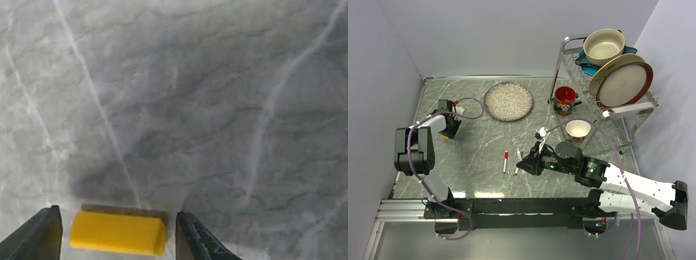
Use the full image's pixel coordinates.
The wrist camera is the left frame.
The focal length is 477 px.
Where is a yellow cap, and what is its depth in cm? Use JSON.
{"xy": [118, 232], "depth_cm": 15.3}
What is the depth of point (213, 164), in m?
0.139
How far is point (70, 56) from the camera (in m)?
0.137
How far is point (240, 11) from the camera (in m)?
0.116
